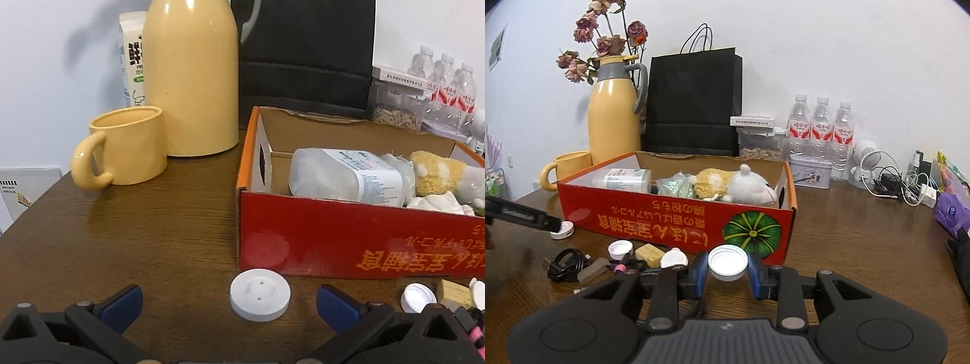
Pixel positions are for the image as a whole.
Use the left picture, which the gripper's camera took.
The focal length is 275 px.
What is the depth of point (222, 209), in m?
0.273
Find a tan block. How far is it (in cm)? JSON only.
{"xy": [455, 293], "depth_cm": 15.7}
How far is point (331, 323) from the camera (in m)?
0.118
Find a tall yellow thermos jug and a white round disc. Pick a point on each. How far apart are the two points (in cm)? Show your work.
Tall yellow thermos jug: at (191, 65), depth ≈ 30.6 cm
White round disc: at (260, 299), depth ≈ 17.1 cm
Gap across the image ≈ 25.4 cm
Depth gap = 30.6 - 17.1 = 13.5 cm
Distance = sqrt(gap across the image^2 + depth gap^2) = sqrt(25.4^2 + 13.5^2) = 28.8 cm
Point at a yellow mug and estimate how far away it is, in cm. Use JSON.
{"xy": [125, 146], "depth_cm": 28.7}
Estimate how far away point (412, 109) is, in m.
0.393
